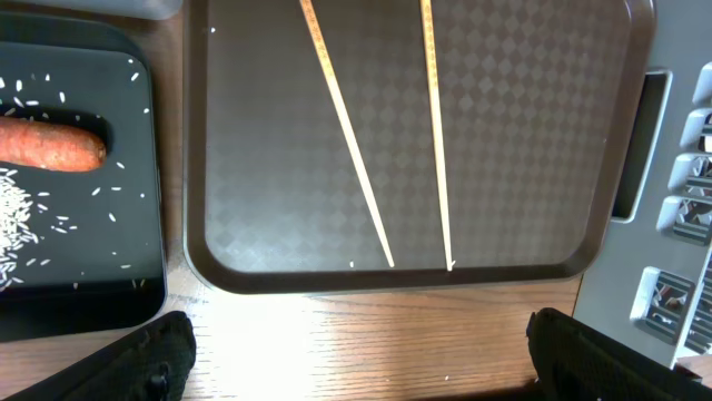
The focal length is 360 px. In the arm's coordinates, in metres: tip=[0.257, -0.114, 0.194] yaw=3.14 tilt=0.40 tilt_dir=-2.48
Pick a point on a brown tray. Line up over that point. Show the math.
Brown tray: at (542, 59)
Going straight down, the gripper lands at: (275, 191)
Gap right in the image ≈ 0.242 m
Gap up in the image ≈ 0.111 m
Image right, in the arm's axes = (cos(yaw), sin(yaw)) = (cos(3.14), sin(3.14)) = (-1.000, 0.002)
Image up, in the arm's axes = (-sin(yaw), cos(yaw)) = (-0.002, -1.000)
Move = gap right * image right + gap up * image up = 0.242 * (-1.000, 0.002) + 0.111 * (-0.002, -1.000) = (-0.242, -0.111) m
New position = tip + move = (0.257, -0.114) + (-0.242, -0.111) = (0.015, -0.225) m
Length of the move = sqrt((-0.242)^2 + (-0.111)^2) = 0.266 m
Lined up to begin with (within 0.02 m)? 0.266 >= 0.02, so no
